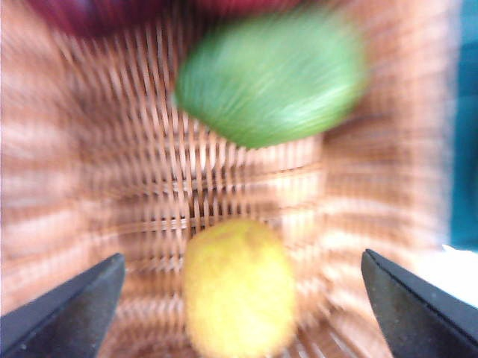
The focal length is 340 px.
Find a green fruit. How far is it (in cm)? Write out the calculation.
Location: (272, 74)
Opposite edges: (256, 18), (285, 142)
Size in pixels = sqrt((285 - 256)^2 + (142 - 18)^2) = 127 px
True size ≈ 5.9 cm
Distance from the camera = focal length * true size / size in pixels = 340 * 5.9 / 127 = 15.8 cm
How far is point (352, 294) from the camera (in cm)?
19.3
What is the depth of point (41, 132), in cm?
16.9
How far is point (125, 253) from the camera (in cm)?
20.6
